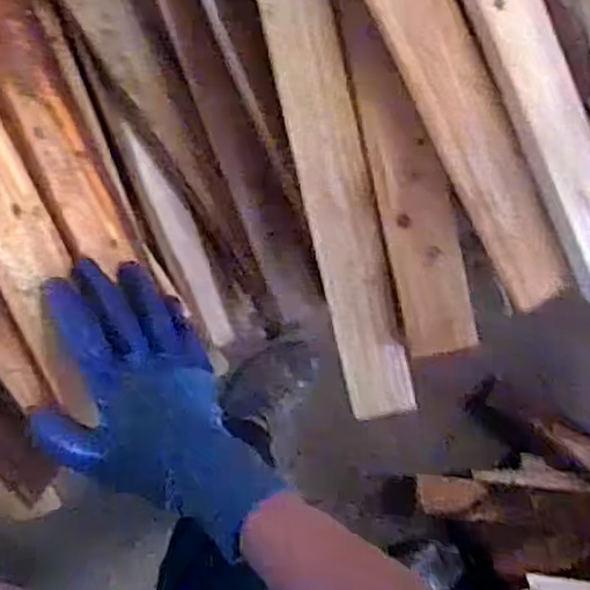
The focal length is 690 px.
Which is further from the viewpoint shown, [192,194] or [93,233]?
[192,194]

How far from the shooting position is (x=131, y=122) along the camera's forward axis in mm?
549

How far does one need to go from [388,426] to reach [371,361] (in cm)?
48.5

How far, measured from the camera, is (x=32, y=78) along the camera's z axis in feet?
1.597

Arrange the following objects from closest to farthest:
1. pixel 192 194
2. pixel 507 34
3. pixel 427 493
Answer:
1. pixel 507 34
2. pixel 192 194
3. pixel 427 493

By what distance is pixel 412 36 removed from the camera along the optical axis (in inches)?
17.56

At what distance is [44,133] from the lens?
1.598ft

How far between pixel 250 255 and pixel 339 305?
0.093 m

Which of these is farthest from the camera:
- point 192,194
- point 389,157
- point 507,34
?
point 192,194

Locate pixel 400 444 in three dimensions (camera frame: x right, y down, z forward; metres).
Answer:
(0.147, 0.204, 1.031)

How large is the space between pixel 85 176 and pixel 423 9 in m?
0.270

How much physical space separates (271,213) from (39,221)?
18.8 cm

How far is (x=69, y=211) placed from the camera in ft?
1.617

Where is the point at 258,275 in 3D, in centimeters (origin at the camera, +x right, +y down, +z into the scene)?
(-3.3, -2.0, 60.1)

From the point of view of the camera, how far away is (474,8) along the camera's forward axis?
0.438m

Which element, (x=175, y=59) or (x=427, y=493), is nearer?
(x=175, y=59)

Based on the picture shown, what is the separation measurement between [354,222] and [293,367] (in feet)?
1.589

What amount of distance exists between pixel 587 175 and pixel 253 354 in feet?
1.813

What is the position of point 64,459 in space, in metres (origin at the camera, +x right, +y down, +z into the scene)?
(-0.149, 0.102, 0.451)

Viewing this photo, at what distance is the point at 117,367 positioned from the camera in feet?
1.531

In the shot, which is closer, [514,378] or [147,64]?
[147,64]

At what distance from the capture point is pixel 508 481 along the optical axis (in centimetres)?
101.8

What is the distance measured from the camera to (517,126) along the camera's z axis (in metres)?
0.473
